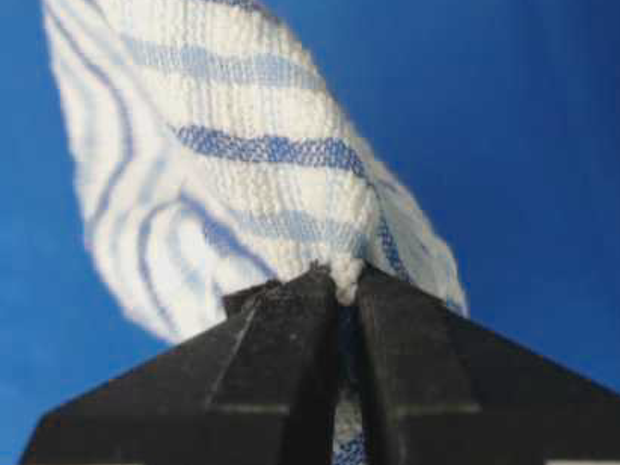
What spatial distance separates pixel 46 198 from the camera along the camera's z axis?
0.373m

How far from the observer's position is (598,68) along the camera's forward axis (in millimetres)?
370

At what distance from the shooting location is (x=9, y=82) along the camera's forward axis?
0.371 meters

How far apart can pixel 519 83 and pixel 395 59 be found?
4.8cm

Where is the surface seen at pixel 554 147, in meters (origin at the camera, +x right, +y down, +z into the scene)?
(0.093, -0.032, 0.371)

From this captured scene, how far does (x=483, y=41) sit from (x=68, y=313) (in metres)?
0.187

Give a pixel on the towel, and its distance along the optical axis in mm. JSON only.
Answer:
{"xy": [214, 129], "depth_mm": 165}

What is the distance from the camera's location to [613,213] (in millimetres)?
370

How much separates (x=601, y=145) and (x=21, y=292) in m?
0.227

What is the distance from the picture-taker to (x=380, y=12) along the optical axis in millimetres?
369

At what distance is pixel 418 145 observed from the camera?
0.365 m

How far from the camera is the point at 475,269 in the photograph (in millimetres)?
370

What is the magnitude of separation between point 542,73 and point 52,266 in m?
0.199

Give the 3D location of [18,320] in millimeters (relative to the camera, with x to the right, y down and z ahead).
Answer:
(-110, 33, 375)

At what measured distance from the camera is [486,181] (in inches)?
14.57
